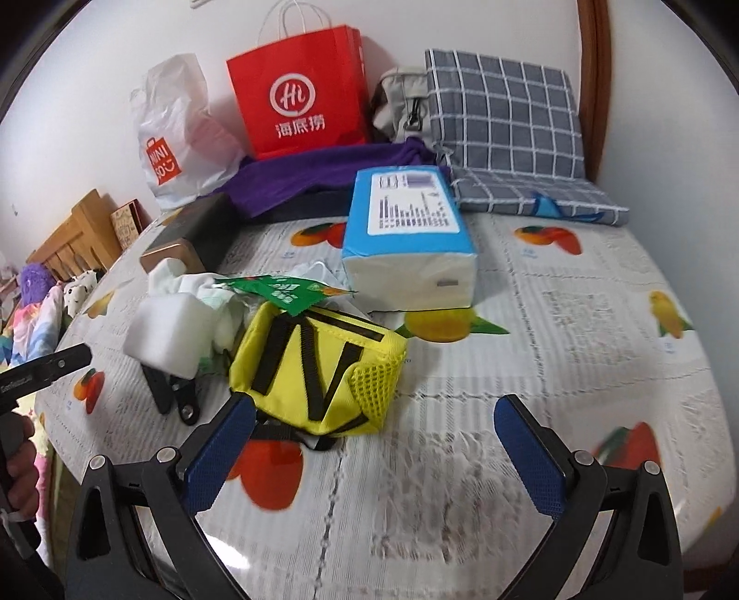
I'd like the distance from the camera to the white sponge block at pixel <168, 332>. 138 mm.
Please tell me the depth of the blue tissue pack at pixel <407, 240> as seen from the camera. 181 mm.
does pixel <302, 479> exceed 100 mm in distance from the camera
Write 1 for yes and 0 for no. 1
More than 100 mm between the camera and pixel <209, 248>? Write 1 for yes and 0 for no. 1
